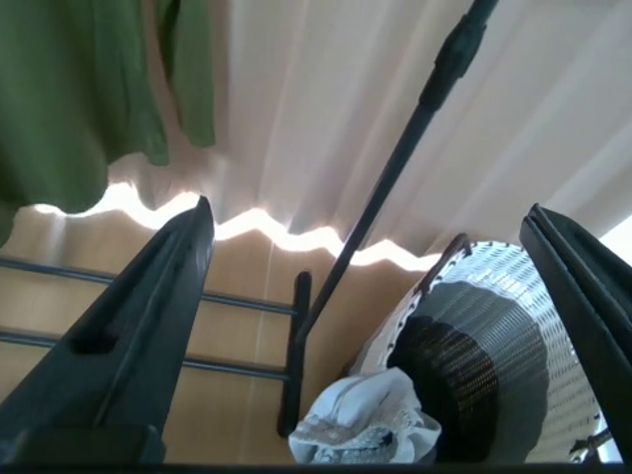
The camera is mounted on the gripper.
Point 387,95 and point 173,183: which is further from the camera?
point 173,183
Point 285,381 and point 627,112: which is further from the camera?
point 285,381
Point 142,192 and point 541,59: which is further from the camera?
point 142,192
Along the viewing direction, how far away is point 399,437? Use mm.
432 mm
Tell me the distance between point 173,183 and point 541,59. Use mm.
805 mm
